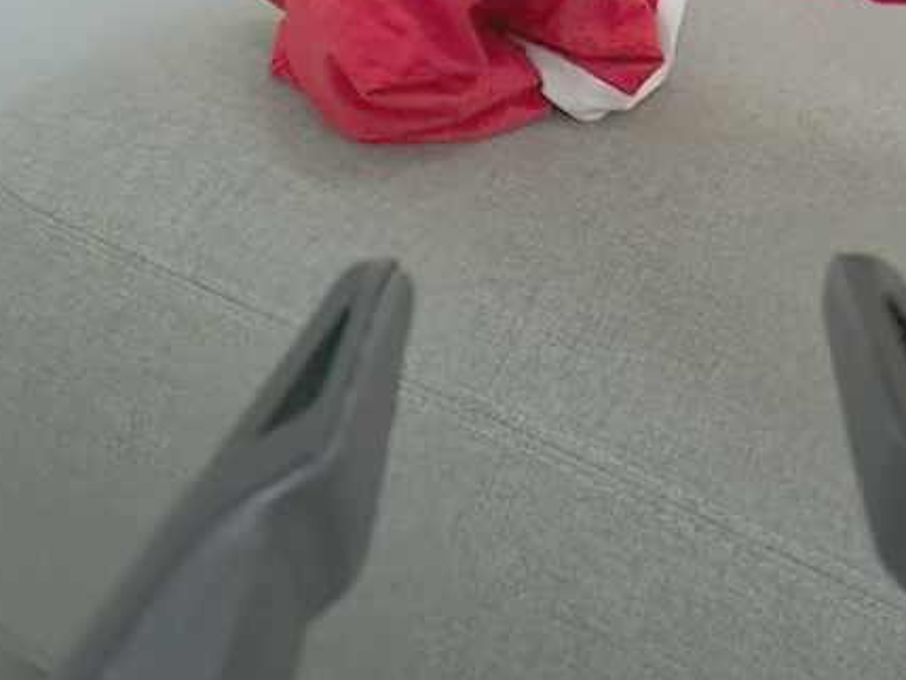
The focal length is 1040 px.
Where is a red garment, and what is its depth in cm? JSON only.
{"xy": [476, 9], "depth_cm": 38.0}
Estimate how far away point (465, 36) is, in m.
0.366
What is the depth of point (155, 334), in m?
0.352
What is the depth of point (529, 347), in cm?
33.6
